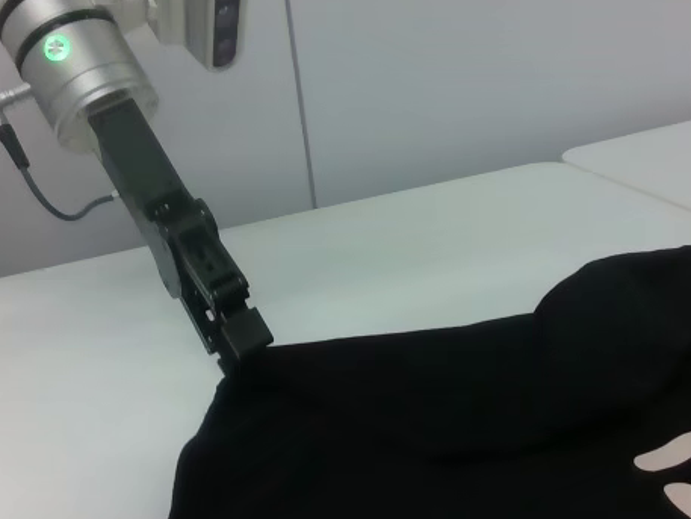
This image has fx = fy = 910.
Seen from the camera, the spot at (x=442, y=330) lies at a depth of 514mm.
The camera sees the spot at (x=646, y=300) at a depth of 520mm.
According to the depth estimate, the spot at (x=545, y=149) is 846mm from the camera.
